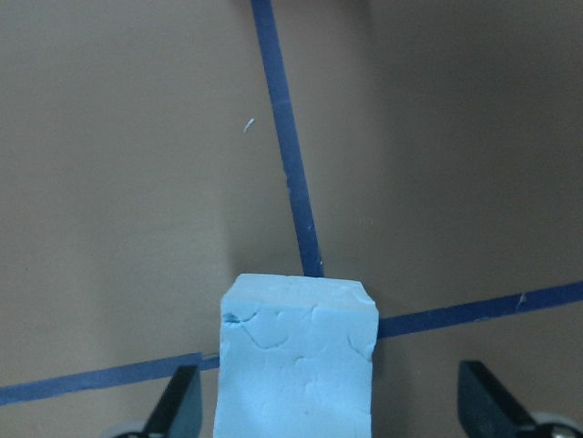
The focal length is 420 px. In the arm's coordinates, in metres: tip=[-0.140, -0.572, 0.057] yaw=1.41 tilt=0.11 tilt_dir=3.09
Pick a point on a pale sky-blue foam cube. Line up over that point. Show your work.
Pale sky-blue foam cube: pixel (297, 361)
Going straight down, the gripper lands at: (326, 372)
Error right in the picture ≈ -0.011 m
Error up in the picture ≈ 0.006 m
Picture right, in the arm's axes = (cos(yaw), sin(yaw)) = (cos(1.41), sin(1.41)) = (0.160, 0.987)
Picture up, in the arm's axes = (-sin(yaw), cos(yaw)) = (-0.987, 0.160)
Move = error right × picture right + error up × picture up = -0.011 × (0.160, 0.987) + 0.006 × (-0.987, 0.160) = (-0.008, -0.010) m
Target = tip + move = (-0.140, -0.572) + (-0.008, -0.010) = (-0.148, -0.582) m
Distance to move = √((-0.008)² + (-0.010)²) = 0.013 m
Lined up already (within 0.02 m)? 0.013 < 0.02, so yes
